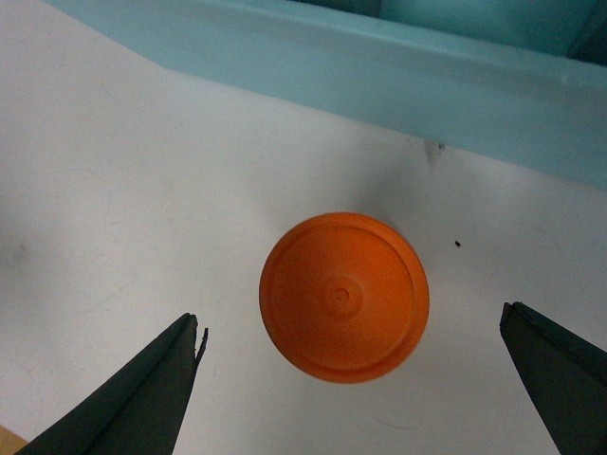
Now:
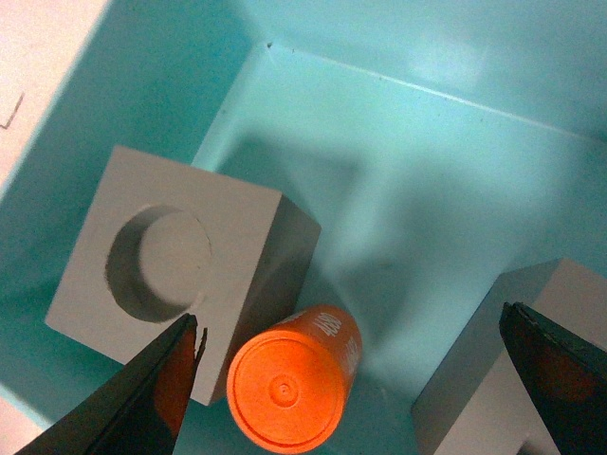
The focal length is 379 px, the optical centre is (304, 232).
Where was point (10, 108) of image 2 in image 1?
out of view
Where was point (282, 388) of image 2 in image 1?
moved
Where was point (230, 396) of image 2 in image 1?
moved
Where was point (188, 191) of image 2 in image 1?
out of view
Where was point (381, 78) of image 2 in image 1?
out of view
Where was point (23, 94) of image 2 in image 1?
out of view
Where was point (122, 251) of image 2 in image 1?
out of view
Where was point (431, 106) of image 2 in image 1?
out of view
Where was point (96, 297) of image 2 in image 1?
out of view
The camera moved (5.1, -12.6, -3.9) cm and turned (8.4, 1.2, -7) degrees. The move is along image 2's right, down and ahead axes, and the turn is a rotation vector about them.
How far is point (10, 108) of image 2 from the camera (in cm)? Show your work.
In image 1: out of view, so can't triangulate
Estimated depth ≈ 32.3 cm
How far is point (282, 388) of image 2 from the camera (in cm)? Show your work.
In image 1: it moved, so can't triangulate
Estimated depth ≈ 14.3 cm
